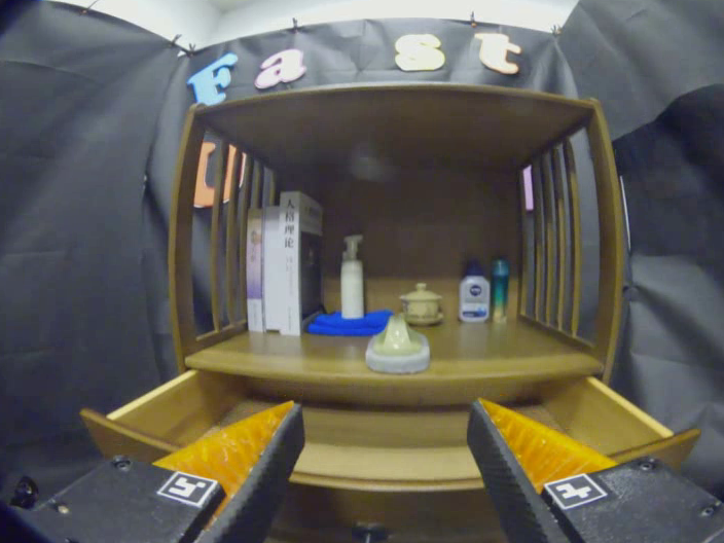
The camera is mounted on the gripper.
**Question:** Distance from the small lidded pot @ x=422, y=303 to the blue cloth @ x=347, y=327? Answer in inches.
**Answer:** Roughly 5.9 inches in a straight line.

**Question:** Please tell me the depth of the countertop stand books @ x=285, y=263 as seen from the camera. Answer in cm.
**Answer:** That's 54.6 centimeters.

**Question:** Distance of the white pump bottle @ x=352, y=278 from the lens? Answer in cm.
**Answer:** It's 65.1 centimeters away.

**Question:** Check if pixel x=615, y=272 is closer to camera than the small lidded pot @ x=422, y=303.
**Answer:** Yes

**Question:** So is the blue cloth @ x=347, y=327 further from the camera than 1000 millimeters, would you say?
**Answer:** No

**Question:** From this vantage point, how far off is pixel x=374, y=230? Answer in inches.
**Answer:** The camera is 27.2 inches from pixel x=374, y=230.

